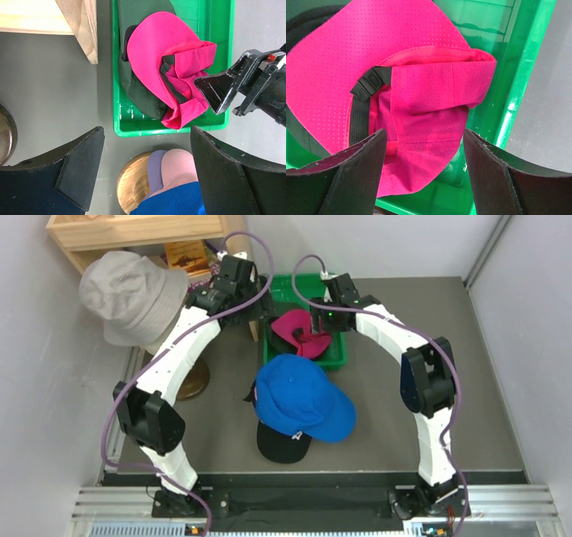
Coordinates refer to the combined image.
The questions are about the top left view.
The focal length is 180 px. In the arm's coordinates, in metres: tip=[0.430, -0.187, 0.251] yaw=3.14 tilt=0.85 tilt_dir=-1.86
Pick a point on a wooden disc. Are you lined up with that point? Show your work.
Wooden disc: pixel (131, 179)
Where the gripper would land if it went straight down: (118, 113)
Error right in the image: about 0.033 m
Error up in the image: about -0.147 m
Image right, in the arm's axes = (cos(yaw), sin(yaw)) = (cos(3.14), sin(3.14)) = (-1.000, 0.002)
Image up, in the arm's axes = (-sin(yaw), cos(yaw)) = (-0.002, -1.000)
Move = error right * image right + error up * image up = 0.033 * (-1.000, 0.002) + (-0.147) * (-0.002, -1.000) = (-0.033, 0.147) m
Target = tip + move = (0.430, -0.187) + (-0.033, 0.147) = (0.397, -0.040) m
Length of the move = sqrt((-0.033)^2 + 0.147^2) = 0.151 m
Lined up (within 0.02 m)? 0.151 >= 0.02, so no
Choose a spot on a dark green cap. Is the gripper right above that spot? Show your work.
Dark green cap: pixel (139, 94)
Where the gripper would land if it went straight down: (118, 113)
Error right in the image: about 0.034 m
Error up in the image: about 0.033 m
Image right, in the arm's axes = (cos(yaw), sin(yaw)) = (cos(3.14), sin(3.14)) = (-1.000, 0.002)
Image up, in the arm's axes = (-sin(yaw), cos(yaw)) = (-0.002, -1.000)
Move = error right * image right + error up * image up = 0.034 * (-1.000, 0.002) + 0.033 * (-0.002, -1.000) = (-0.034, -0.033) m
Target = tip + move = (0.430, -0.187) + (-0.034, -0.033) = (0.396, -0.220) m
Length of the move = sqrt((-0.034)^2 + (-0.033)^2) = 0.047 m
Lined up (within 0.02 m)? 0.047 >= 0.02, so no
